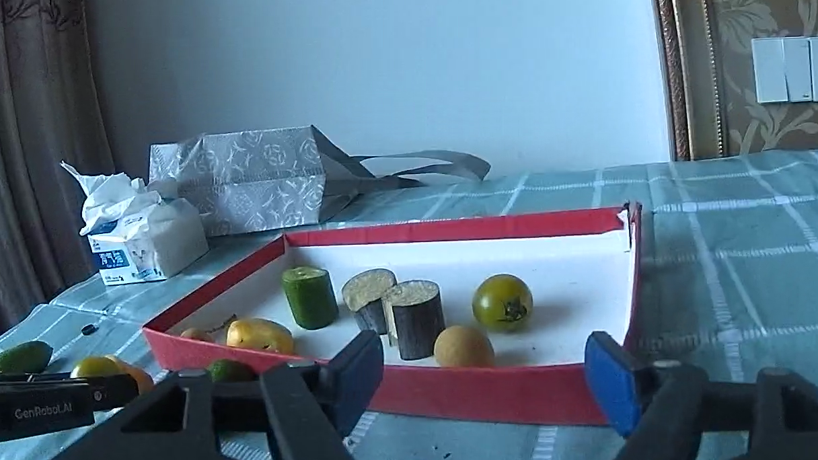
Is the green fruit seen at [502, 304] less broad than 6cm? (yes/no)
yes
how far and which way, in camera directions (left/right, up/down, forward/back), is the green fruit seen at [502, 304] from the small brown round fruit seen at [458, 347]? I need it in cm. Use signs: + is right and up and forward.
2.3, 1.5, 3.4
